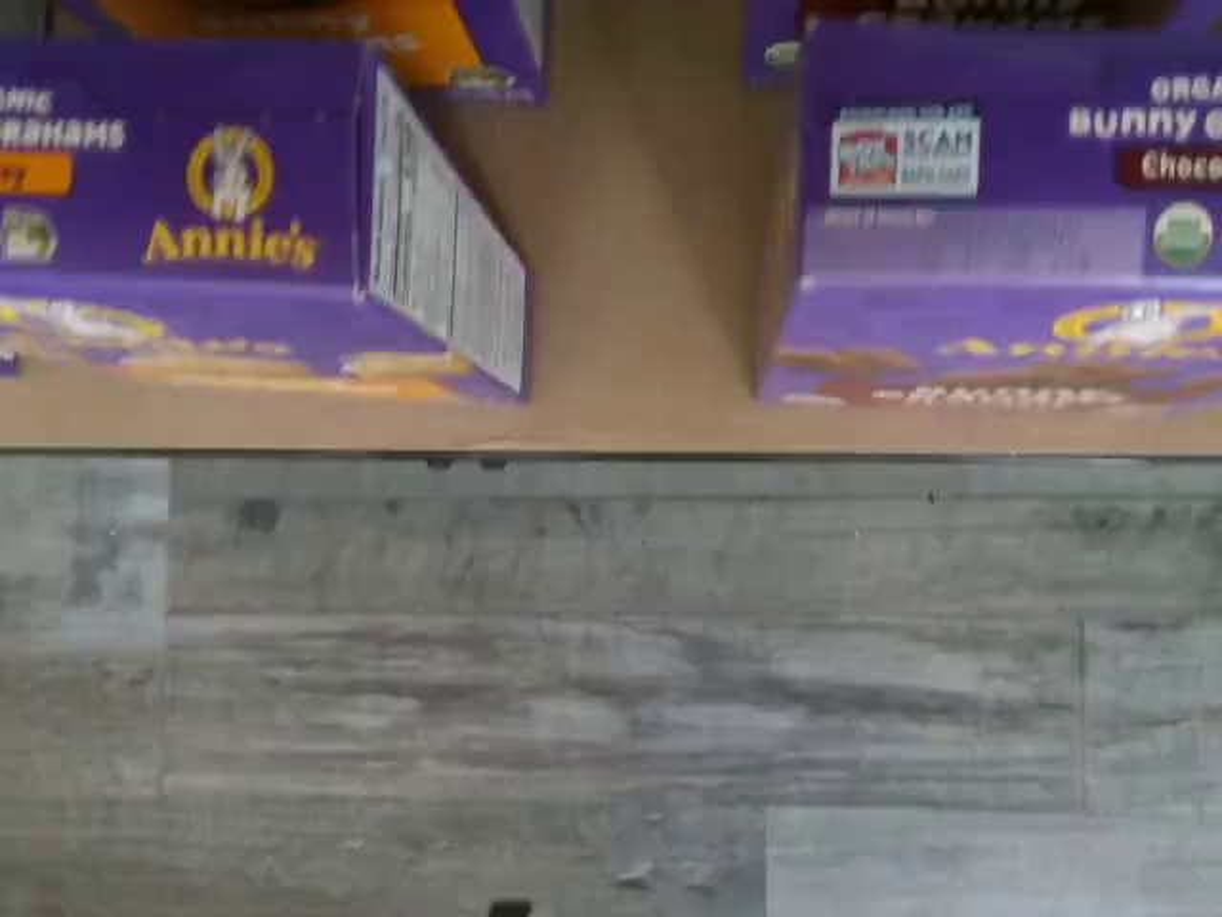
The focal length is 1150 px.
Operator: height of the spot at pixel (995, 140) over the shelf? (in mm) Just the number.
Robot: 203
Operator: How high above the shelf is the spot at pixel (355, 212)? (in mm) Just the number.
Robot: 199
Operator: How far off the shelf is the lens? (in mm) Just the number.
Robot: 404
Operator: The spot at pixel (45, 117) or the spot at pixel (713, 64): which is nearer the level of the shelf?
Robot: spot at pixel (713, 64)
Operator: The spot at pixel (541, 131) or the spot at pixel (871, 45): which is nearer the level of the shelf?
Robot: spot at pixel (541, 131)
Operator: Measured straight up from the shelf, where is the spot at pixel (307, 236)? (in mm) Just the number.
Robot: 200
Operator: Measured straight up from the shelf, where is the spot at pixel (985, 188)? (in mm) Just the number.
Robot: 203
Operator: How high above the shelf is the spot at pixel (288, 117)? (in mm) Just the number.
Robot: 200
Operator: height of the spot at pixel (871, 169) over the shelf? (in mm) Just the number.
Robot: 202
